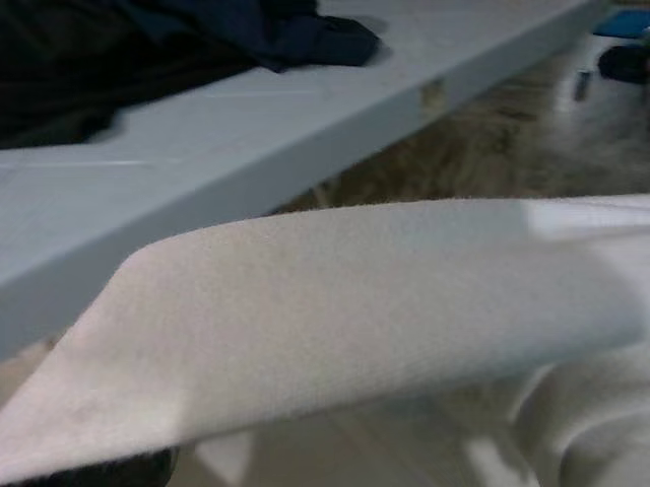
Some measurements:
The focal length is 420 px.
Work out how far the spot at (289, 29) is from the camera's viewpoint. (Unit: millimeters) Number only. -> 373
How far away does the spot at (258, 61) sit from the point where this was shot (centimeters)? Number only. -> 39.8
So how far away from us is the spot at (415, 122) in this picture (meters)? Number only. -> 0.359
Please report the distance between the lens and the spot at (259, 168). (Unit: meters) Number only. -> 0.272
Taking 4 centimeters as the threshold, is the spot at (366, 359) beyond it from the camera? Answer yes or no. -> Yes
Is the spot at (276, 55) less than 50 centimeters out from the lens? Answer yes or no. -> Yes
